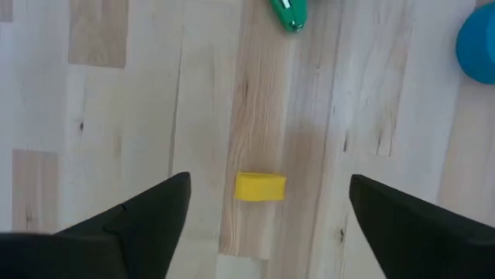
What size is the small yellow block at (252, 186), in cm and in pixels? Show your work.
True size ≈ 3.6 cm
Edges: (236, 186), (283, 188)
Apparent size = √((283 - 236)² + (188 - 186)²) = 47 px
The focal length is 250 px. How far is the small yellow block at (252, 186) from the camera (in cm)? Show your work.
Distance from the camera = focal length · true size / apparent size = 250 · 3.6 / 47 = 19.1 cm
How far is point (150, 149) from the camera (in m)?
0.204
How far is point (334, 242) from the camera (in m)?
0.210
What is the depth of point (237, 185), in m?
0.191
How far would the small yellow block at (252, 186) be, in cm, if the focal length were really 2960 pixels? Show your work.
Distance from the camera = focal length · true size / apparent size = 2960 · 3.6 / 47 = 226.7 cm
